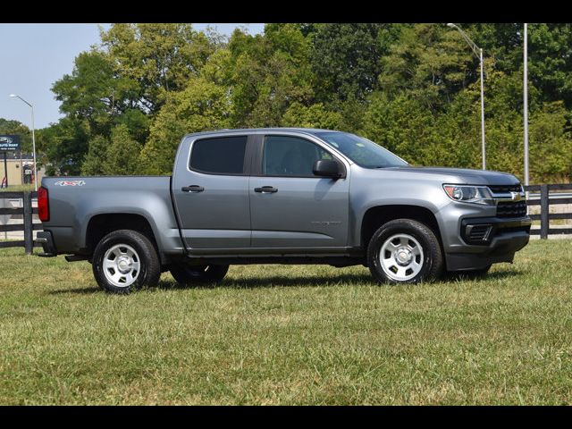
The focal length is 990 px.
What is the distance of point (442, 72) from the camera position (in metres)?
67.4

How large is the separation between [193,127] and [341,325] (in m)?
68.2

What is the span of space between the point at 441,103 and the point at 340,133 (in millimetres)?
56141

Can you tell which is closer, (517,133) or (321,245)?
(321,245)

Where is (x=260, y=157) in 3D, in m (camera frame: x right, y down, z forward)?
(-0.31, -0.68, 11.91)

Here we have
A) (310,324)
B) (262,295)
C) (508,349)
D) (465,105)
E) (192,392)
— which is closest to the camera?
(192,392)

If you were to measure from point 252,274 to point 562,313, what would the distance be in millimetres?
6519

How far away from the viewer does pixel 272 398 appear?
534 cm

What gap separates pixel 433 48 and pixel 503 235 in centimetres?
5677

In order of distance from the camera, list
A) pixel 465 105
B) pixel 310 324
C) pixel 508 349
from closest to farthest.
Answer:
pixel 508 349
pixel 310 324
pixel 465 105

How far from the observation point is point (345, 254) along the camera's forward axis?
1149 cm

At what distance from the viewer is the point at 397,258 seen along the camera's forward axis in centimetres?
1129

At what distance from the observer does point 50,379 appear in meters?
6.04

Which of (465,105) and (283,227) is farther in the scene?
(465,105)

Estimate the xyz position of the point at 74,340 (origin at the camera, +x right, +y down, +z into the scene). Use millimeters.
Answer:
(-1632, 977, 7645)

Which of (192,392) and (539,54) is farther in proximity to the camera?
(539,54)

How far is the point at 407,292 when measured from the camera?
404 inches

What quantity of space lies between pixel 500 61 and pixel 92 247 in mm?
56519

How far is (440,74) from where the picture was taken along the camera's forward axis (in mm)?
66625

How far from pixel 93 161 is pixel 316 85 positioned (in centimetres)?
1858

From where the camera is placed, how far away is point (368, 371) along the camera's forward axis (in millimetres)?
5918

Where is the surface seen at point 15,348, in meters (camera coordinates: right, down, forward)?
(-2.03, 1.00, 7.42)

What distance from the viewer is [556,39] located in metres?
62.2
